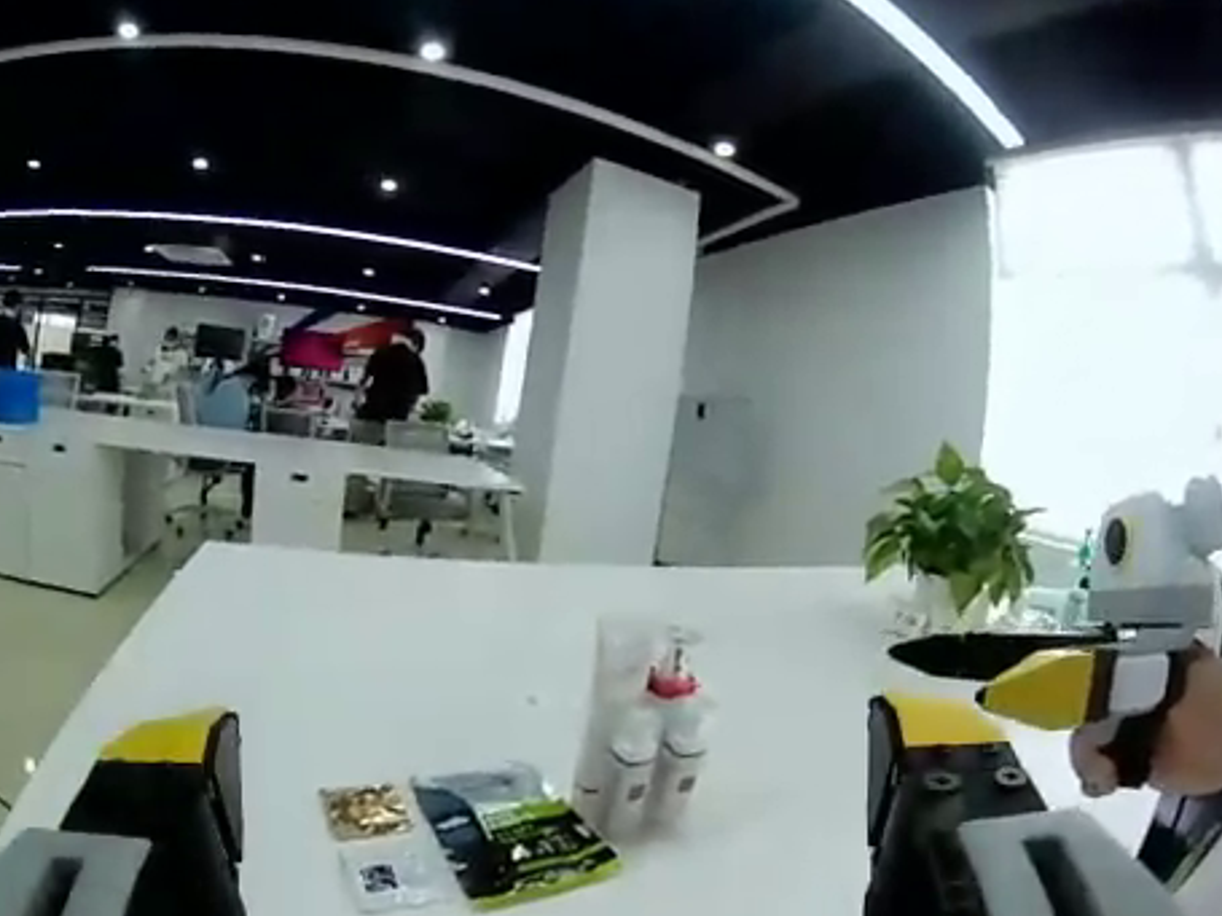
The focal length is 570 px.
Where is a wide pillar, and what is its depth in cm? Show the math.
Pixel: (602, 390)
Edges: (527, 354), (681, 376)
Span in the image = √((681 - 527)² + (376 - 354)²) = 156 px
Physical span ≈ 87.2 cm
Distance = focal length × physical span / span in the image = 570 × 87.2 / 156 = 318.6 cm
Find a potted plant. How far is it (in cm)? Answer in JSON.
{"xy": [954, 525], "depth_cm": 84.7}
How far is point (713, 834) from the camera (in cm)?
37.8
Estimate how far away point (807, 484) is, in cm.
288.8
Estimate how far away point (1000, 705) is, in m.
0.123
